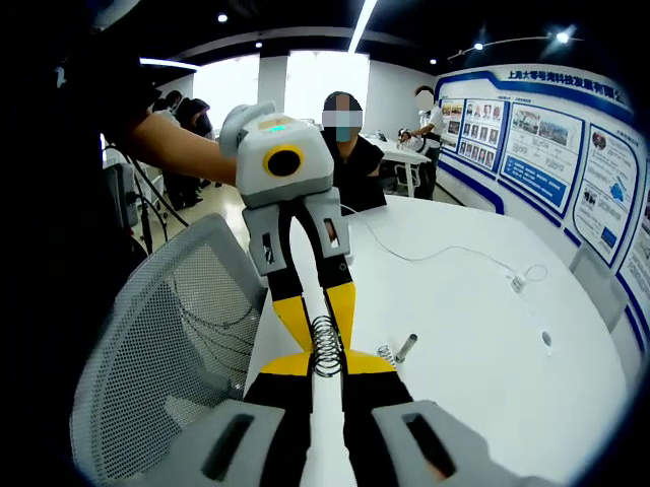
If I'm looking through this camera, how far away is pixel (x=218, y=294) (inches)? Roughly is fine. About 12 inches.
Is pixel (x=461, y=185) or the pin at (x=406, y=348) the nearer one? It's the pin at (x=406, y=348).
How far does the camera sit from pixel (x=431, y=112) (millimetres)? Somewhere near 2003 millimetres.
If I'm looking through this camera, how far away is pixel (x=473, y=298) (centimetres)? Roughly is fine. Estimated at 37 centimetres.
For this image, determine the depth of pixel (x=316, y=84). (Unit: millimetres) I'd say 3363 millimetres.
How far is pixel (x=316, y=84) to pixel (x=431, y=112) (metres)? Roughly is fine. 2.62 metres or so.
